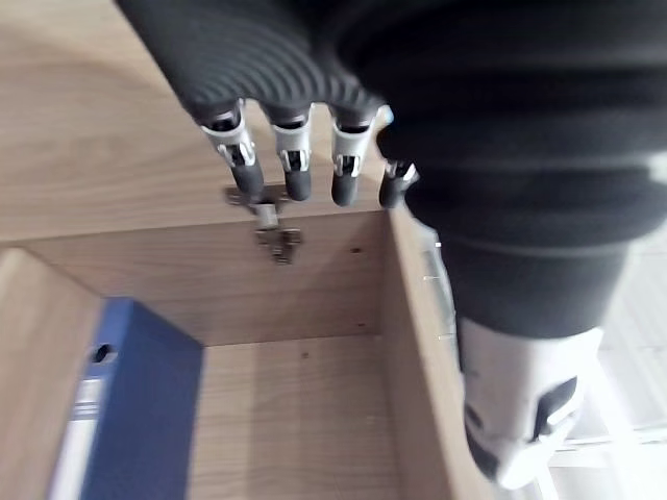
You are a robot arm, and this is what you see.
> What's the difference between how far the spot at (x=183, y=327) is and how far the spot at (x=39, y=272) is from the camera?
The spot at (x=183, y=327) is 6 inches farther back.
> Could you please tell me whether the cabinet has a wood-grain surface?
Yes, the cabinet has a wood-grain surface.
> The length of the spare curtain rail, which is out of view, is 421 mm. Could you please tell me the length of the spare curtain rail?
421 mm
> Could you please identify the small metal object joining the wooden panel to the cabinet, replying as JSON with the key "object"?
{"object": "hinge"}
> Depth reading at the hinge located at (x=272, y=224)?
10 inches.
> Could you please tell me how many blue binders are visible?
One blue binder
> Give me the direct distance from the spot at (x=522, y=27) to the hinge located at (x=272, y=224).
My estimate is 9 inches.
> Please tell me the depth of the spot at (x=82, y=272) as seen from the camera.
It's about 12 inches away.
